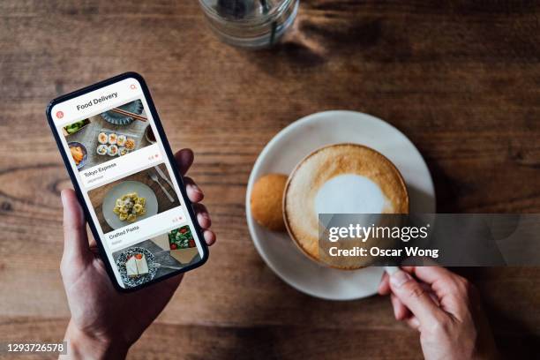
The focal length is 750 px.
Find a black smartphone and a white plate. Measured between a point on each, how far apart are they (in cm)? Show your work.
Black smartphone: pixel (127, 182), depth ≈ 55.4 cm
White plate: pixel (293, 154), depth ≈ 62.4 cm
Offset in the image plane ≈ 12.7 cm
Depth offset = 62.4 − 55.4 = 7.0 cm
Straight-line distance = √(offset in the image plane² + depth offset²) = √(12.7² + 7.0²) = 14.5 cm
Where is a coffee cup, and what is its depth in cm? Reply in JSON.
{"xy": [340, 193], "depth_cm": 58.3}
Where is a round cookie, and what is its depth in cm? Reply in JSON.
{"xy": [269, 201], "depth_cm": 60.6}
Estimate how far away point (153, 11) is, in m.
0.642
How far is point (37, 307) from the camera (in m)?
0.642
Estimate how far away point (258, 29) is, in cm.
61.4
